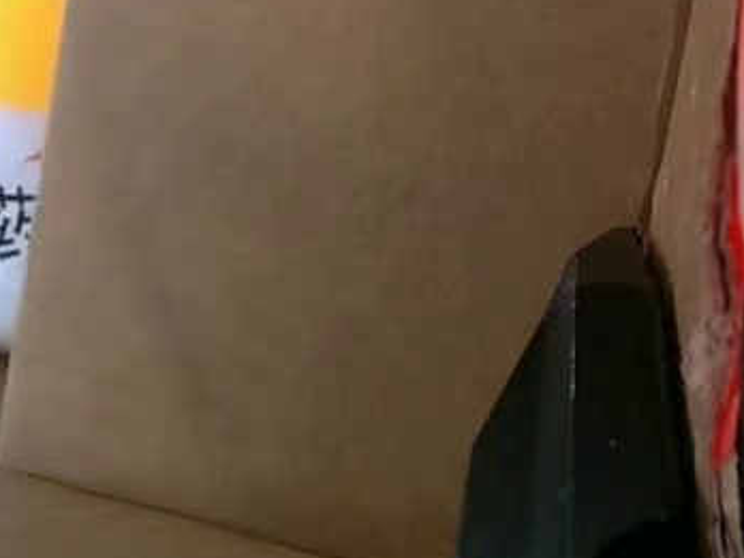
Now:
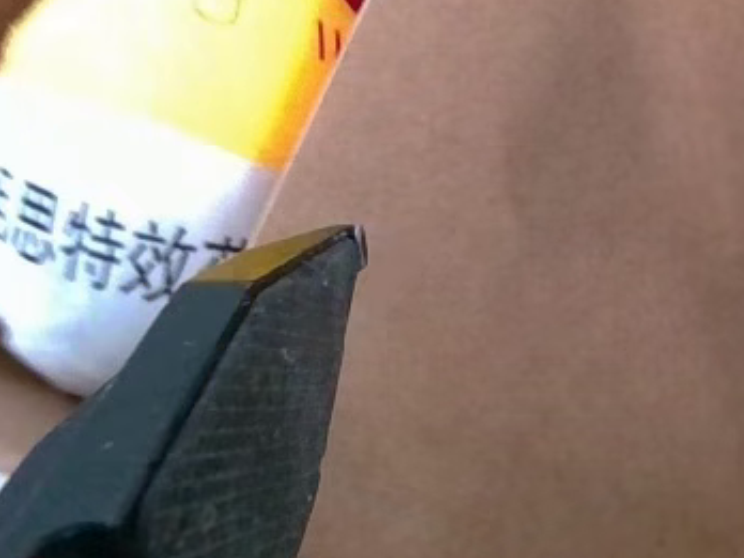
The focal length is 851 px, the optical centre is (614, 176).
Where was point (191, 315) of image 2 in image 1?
on the gripper
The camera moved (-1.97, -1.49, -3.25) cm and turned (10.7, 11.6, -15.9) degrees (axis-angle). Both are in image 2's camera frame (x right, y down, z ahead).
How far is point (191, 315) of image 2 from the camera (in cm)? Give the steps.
In image 1: it moves with the camera, so can't triangulate
Depth by eye ≈ 7.1 cm
